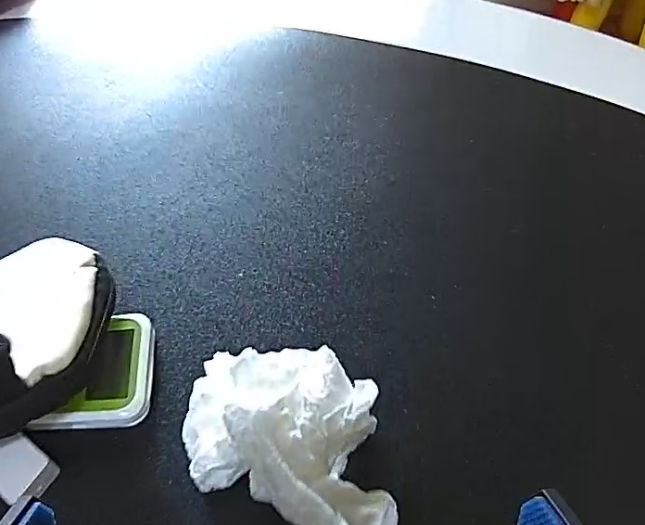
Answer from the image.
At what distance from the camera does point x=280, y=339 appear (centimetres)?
18.5
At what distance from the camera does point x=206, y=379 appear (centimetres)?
15.4
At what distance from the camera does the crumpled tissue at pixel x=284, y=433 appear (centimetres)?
13.2
